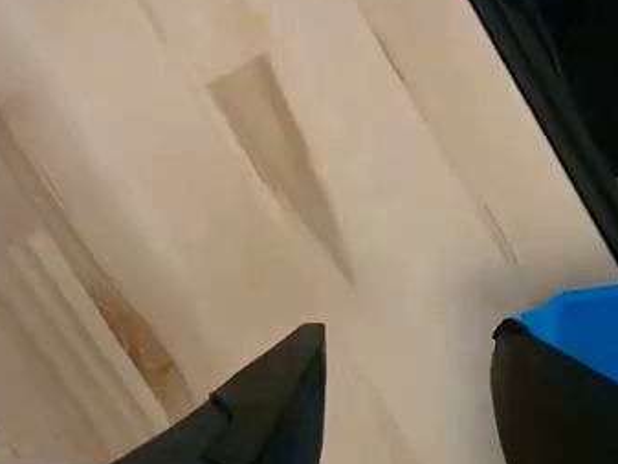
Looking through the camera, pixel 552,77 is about 30 cm away.
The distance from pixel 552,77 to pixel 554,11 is 3 cm.
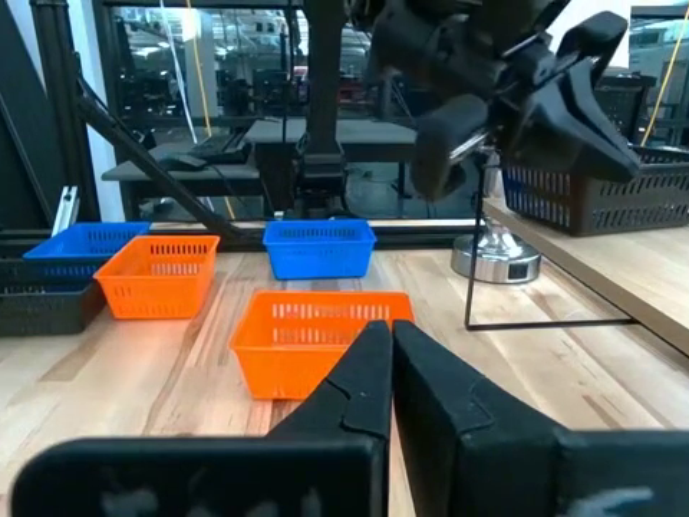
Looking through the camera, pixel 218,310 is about 55 cm away.
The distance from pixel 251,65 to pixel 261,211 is 223 cm.
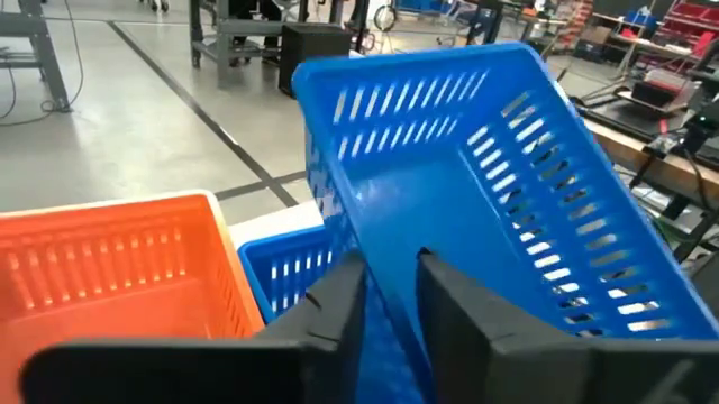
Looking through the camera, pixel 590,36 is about 469 cm away.
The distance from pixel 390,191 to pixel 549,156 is 10 cm.
